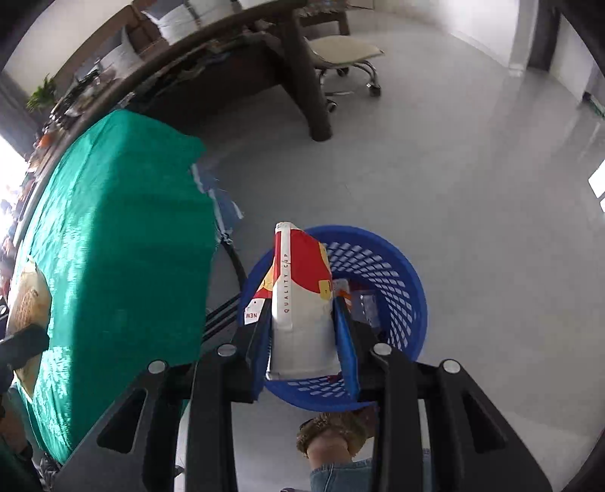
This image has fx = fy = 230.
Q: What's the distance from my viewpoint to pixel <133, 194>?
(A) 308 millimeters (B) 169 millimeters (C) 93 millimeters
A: B
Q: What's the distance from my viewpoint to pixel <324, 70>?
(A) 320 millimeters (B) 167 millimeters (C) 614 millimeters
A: C
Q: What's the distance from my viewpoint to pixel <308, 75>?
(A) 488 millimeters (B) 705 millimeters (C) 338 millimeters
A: A
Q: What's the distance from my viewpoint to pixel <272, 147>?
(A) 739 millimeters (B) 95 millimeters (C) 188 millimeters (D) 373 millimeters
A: A
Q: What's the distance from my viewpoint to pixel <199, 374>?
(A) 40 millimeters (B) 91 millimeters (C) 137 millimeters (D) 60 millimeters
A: D
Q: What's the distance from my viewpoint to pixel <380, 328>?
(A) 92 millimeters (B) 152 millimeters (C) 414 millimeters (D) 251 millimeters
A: C
